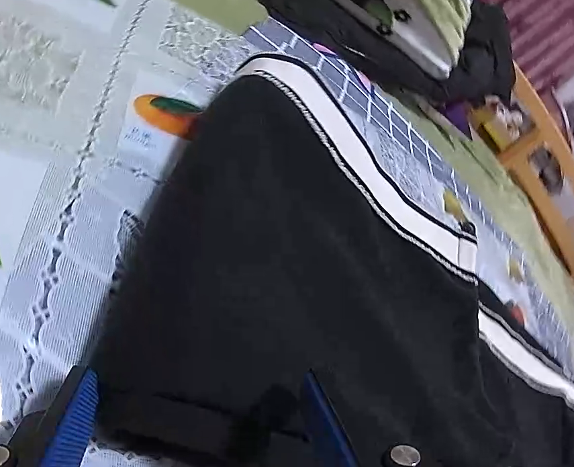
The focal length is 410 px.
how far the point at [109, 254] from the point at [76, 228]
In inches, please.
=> 0.7 inches
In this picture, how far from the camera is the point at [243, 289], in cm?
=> 16.9 centimeters
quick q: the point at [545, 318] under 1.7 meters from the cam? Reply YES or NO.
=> YES
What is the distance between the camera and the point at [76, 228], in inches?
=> 5.7 inches
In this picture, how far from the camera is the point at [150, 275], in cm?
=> 14.5 centimeters
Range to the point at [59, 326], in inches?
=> 4.7 inches
